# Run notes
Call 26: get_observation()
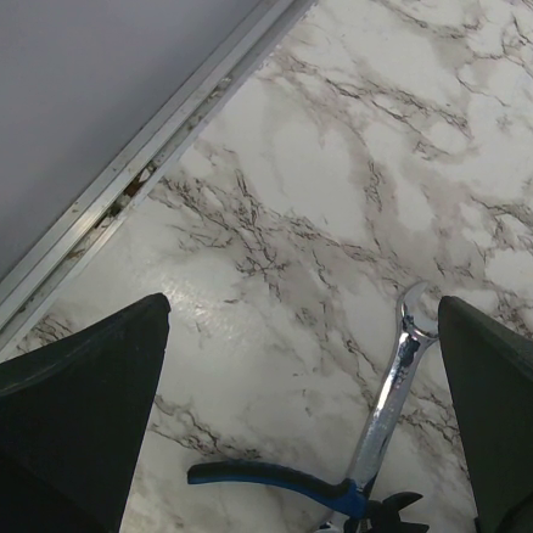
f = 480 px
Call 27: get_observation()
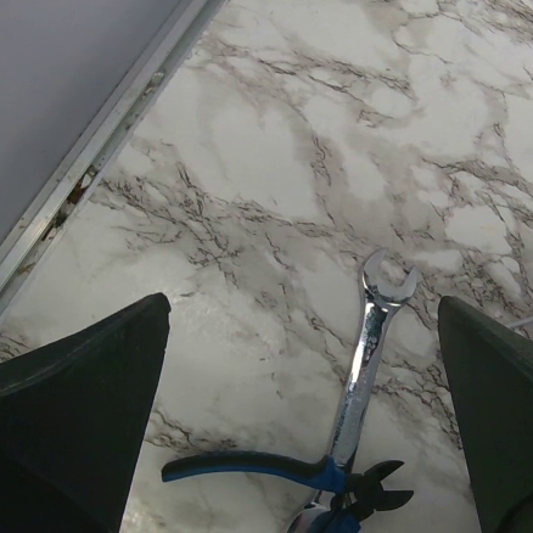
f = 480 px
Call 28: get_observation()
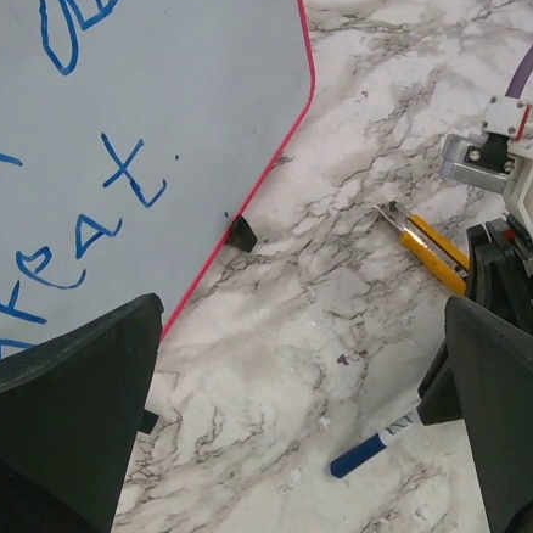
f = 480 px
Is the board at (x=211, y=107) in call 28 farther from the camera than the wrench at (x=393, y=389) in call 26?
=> No.
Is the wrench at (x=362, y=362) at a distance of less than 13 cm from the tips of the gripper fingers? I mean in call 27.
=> No.
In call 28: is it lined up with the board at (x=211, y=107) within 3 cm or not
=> No.
